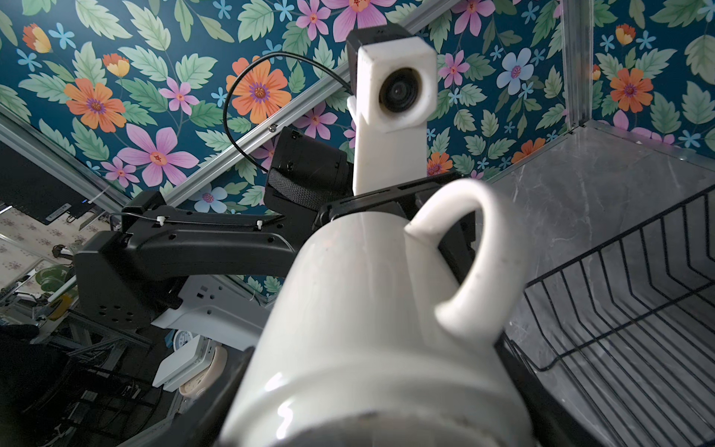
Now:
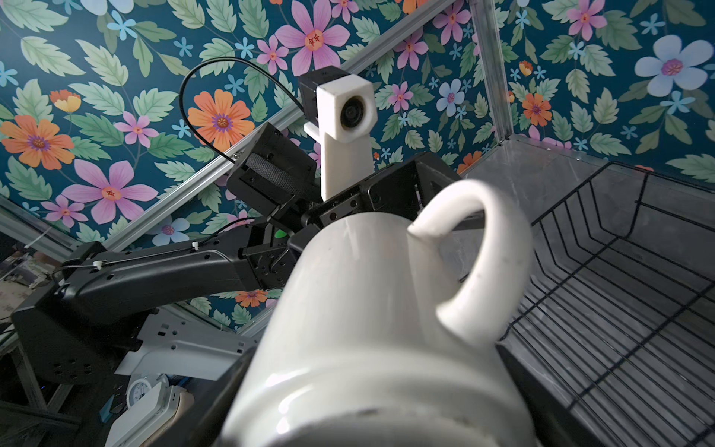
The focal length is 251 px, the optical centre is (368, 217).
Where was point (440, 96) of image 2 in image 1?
[503, 70]
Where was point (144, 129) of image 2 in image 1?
[186, 96]
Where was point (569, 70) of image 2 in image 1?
[694, 37]
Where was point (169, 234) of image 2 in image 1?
[209, 201]
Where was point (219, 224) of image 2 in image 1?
[254, 196]
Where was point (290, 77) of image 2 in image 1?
[331, 43]
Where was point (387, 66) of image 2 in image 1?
[442, 31]
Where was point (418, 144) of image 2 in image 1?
[468, 126]
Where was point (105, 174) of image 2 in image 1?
[152, 139]
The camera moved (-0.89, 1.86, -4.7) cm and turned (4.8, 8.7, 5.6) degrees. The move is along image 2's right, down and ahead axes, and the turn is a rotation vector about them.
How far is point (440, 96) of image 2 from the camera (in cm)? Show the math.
Same point in image 1: (503, 70)
Lens distortion: small, but non-square pixels can throw off triangulation
Estimated depth ≈ 66.1 cm
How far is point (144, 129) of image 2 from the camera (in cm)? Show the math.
Same point in image 1: (186, 96)
Lens distortion: small, but non-square pixels can throw off triangulation
Estimated depth ≈ 50.5 cm
